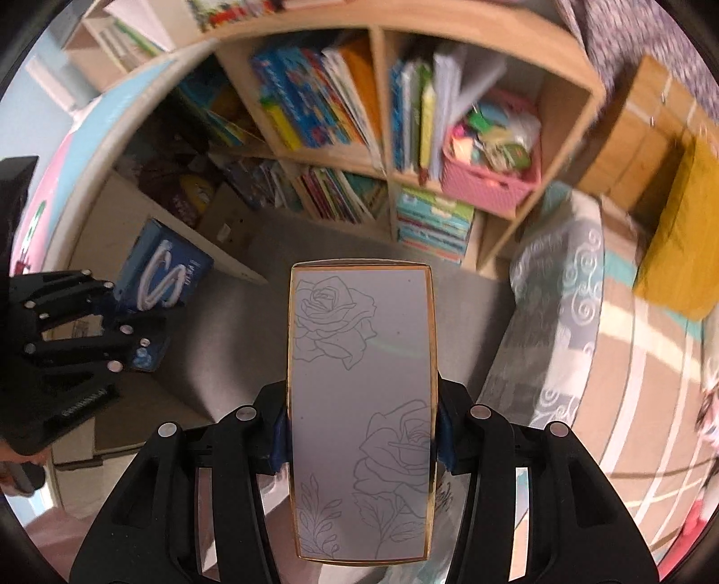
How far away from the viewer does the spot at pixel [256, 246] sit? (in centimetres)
97.3 centimetres
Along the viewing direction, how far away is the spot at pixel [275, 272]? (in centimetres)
94.3 centimetres
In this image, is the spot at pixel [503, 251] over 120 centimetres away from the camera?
nope
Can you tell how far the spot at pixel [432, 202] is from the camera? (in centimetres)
67.5 centimetres
